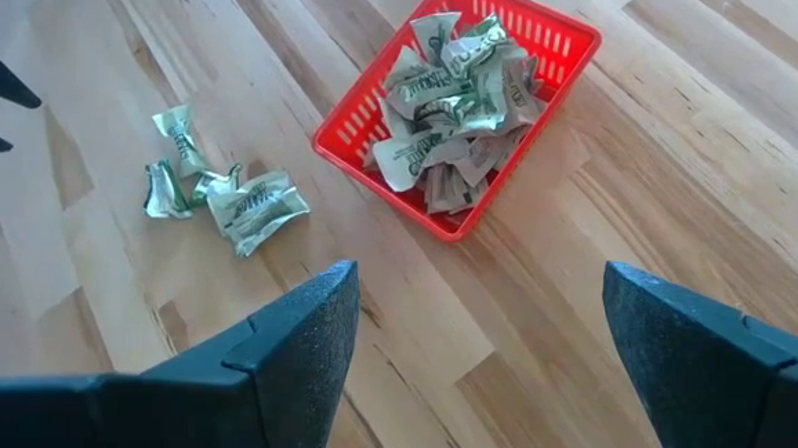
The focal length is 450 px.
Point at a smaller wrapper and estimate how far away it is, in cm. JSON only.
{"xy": [166, 204], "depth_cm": 33.5}
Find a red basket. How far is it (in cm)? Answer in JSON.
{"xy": [546, 32], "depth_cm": 28.5}
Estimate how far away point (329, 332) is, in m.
0.085
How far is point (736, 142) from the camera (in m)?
0.287
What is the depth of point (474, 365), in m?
0.273
